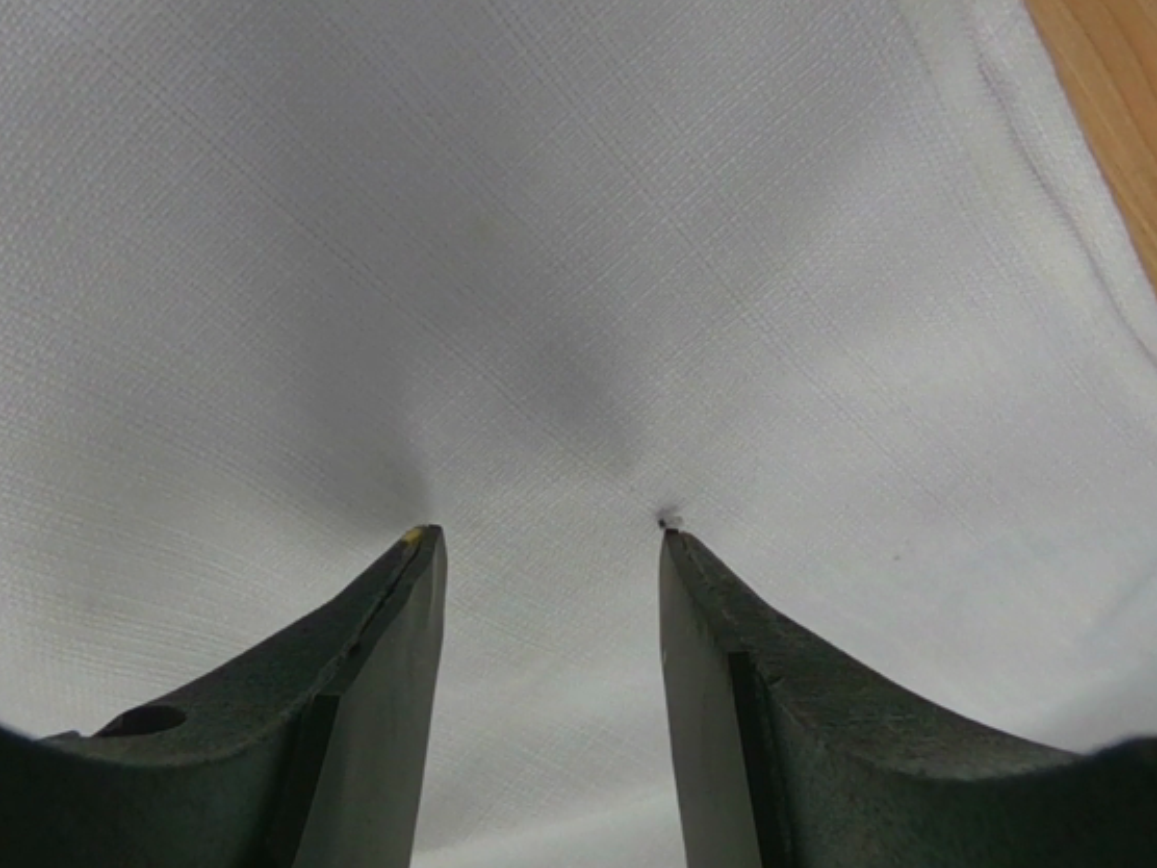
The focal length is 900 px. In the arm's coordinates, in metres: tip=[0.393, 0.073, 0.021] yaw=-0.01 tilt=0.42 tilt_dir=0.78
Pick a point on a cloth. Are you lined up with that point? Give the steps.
Cloth: at (313, 238)
Going straight down, the gripper lands at: (528, 498)
Gap right in the image ≈ -0.031 m
Gap up in the image ≈ 0.052 m
Image right, in the arm's axes = (cos(yaw), sin(yaw)) = (cos(-0.01), sin(-0.01)) = (1.000, -0.010)
Image up, in the arm's axes = (-sin(yaw), cos(yaw)) = (0.010, 1.000)
Move = gap right * image right + gap up * image up = -0.031 * (1.000, -0.010) + 0.052 * (0.010, 1.000) = (-0.030, 0.052) m
New position = tip + move = (0.393, 0.073) + (-0.030, 0.052) = (0.363, 0.125) m
Distance to move = sqrt((-0.030)^2 + 0.052^2) = 0.060 m
Lined up (within 0.02 m)? 0.060 >= 0.02, so no
